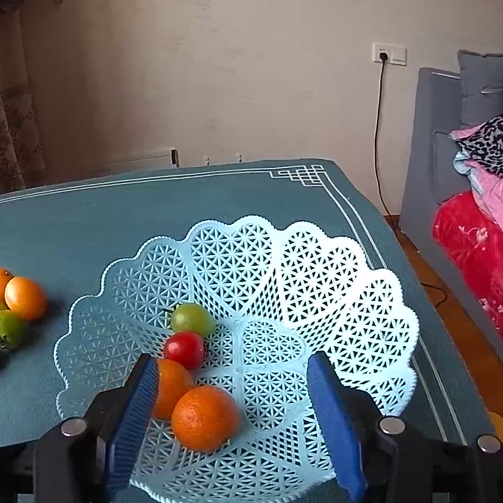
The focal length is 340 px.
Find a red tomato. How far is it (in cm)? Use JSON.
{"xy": [185, 348], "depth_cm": 21.7}
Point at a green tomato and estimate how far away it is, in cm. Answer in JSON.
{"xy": [187, 317], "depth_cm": 23.9}
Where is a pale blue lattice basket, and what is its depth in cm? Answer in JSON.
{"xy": [287, 295], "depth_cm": 26.3}
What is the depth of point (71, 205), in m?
0.455
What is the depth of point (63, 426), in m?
0.073
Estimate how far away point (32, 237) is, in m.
0.388
